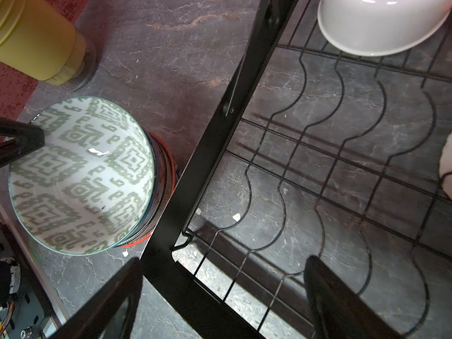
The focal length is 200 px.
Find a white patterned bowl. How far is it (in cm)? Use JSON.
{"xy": [81, 184], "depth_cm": 20.0}
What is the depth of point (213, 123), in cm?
18.1
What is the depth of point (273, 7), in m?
0.17
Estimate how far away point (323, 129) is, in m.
0.21
